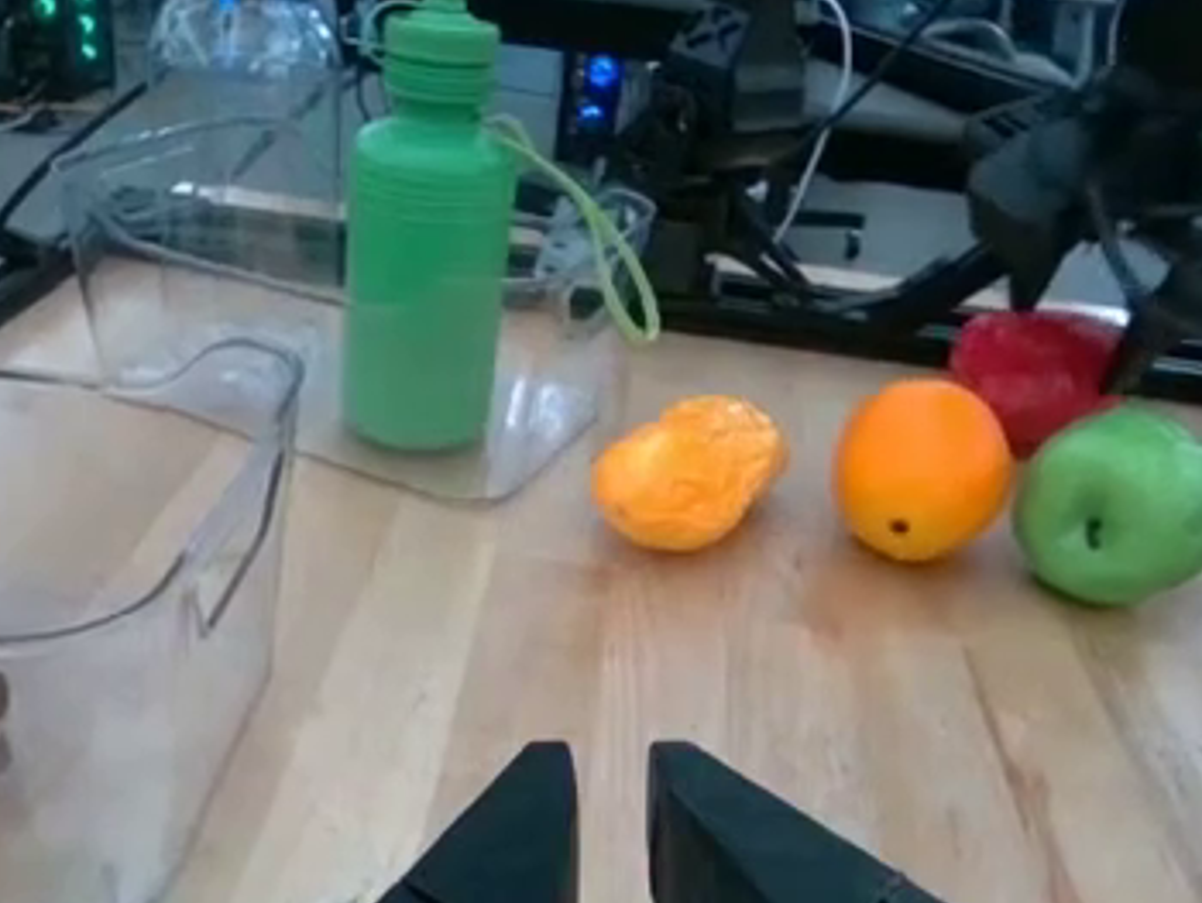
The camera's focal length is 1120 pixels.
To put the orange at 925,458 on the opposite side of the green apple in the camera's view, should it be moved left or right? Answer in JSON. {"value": "right"}
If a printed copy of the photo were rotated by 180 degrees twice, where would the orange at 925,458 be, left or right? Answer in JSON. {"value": "right"}
